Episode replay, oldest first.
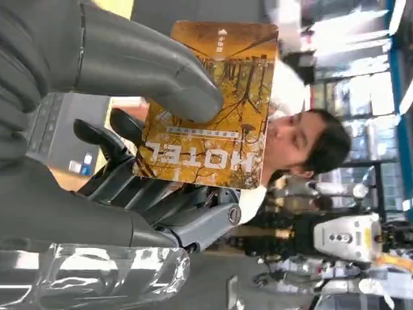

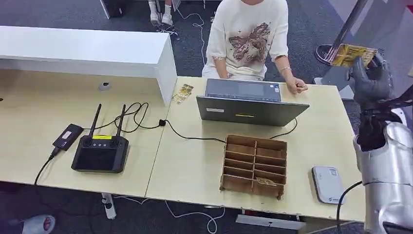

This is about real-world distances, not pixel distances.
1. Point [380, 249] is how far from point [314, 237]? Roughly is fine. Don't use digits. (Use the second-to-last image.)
Thirty-four centimetres
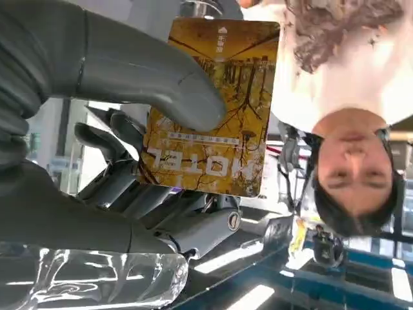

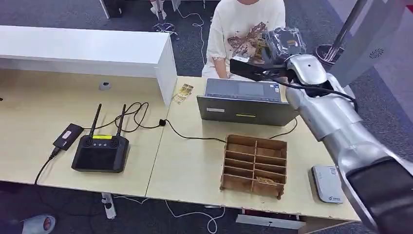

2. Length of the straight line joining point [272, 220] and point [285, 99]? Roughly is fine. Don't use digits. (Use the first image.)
Seventy-seven centimetres
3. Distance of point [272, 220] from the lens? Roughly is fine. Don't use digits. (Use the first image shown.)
One hundred seventy-five centimetres
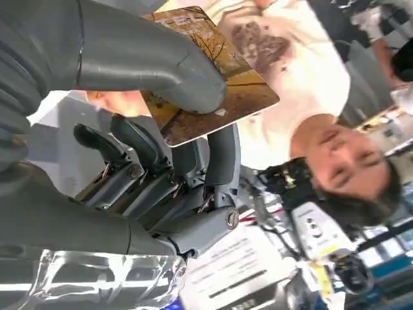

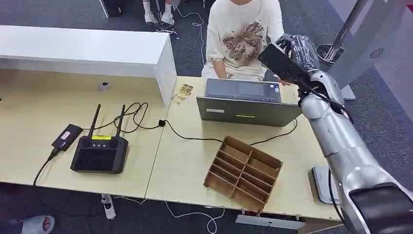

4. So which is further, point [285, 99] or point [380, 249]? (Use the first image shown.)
Point [285, 99]
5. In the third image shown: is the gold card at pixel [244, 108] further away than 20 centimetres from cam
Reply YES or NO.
NO
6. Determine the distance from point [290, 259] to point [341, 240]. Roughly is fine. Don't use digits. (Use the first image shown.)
Thirty-four centimetres
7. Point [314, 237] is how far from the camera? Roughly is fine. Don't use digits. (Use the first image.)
One hundred fifty-five centimetres
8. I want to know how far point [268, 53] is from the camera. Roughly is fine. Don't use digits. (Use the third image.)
Twelve centimetres
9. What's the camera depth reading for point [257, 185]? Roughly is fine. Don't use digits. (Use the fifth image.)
One hundred eighty-three centimetres
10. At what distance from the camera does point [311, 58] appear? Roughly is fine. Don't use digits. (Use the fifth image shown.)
Seventy-two centimetres
